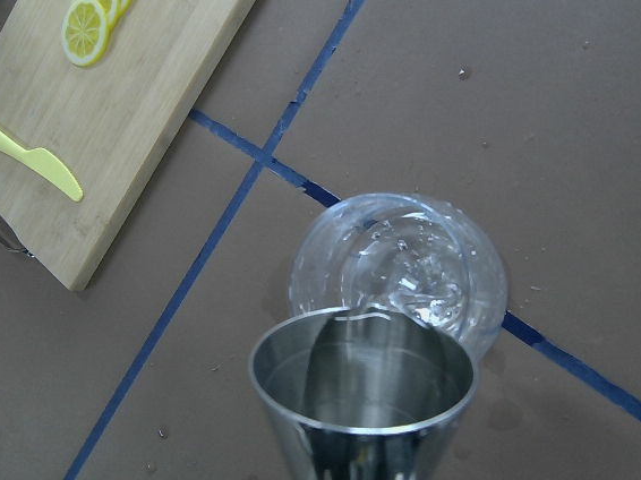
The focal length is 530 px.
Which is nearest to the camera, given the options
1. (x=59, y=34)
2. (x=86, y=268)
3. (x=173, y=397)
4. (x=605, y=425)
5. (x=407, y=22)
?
(x=605, y=425)

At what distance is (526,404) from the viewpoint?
0.33m

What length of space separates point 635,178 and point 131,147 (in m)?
0.38

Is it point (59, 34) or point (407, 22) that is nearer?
point (407, 22)

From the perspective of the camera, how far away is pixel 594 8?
0.34m

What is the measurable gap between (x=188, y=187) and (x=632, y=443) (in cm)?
36.3

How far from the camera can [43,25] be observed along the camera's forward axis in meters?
0.50

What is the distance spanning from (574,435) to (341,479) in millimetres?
217

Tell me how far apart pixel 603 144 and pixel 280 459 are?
0.31 metres

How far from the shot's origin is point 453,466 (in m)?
0.34

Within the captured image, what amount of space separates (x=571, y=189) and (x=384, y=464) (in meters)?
0.24

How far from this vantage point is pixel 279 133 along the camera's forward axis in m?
0.42

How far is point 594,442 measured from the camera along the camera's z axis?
318 millimetres

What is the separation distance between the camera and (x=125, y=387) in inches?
17.51

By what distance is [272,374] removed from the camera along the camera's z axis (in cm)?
19.8

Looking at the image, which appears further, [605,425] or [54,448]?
[54,448]

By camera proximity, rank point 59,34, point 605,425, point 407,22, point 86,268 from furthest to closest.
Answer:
point 59,34 > point 86,268 > point 407,22 > point 605,425

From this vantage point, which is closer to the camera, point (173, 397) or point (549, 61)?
point (549, 61)

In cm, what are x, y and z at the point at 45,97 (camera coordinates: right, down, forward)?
(-25.6, -13.3, 49.0)

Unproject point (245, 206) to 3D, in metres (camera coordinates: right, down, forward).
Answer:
(-0.060, -0.027, 0.421)

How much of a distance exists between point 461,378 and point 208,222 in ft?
0.94

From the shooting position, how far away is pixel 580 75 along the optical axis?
342mm

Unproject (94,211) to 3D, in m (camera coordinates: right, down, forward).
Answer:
(-0.196, -0.025, 0.455)
